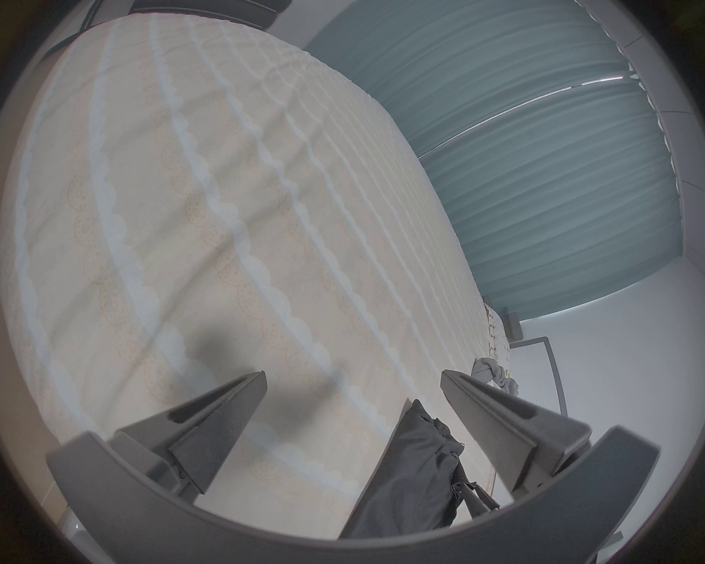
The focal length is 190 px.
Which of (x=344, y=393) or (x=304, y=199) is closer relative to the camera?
(x=344, y=393)

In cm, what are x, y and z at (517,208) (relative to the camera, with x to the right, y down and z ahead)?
(123.3, -55.3, 108.0)

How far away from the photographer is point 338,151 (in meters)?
0.278

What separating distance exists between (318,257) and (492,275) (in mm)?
1748

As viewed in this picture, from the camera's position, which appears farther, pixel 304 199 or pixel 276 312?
pixel 304 199

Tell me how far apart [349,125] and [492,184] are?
132.9 cm

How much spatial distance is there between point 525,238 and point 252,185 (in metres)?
1.767

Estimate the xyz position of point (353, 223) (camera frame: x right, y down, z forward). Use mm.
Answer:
(2, -79, 247)

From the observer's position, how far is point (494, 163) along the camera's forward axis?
1.024m

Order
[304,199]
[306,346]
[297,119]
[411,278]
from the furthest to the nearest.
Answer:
1. [411,278]
2. [297,119]
3. [304,199]
4. [306,346]

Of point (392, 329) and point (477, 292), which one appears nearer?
point (392, 329)

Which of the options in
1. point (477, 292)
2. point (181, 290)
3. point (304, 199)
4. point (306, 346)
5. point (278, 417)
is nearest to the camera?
point (181, 290)

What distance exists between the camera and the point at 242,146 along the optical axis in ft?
0.475

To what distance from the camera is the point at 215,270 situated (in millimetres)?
110

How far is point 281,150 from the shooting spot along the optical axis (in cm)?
18.1

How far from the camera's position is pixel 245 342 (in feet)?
0.372

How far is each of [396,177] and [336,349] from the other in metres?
0.487

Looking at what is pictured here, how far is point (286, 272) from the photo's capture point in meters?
0.153

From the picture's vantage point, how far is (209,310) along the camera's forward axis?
0.102 meters

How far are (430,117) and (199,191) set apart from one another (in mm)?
1646

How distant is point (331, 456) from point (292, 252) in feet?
0.593

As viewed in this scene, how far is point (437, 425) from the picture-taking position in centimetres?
23.3

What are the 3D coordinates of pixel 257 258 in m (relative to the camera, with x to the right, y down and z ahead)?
(-0.072, -0.018, 0.136)
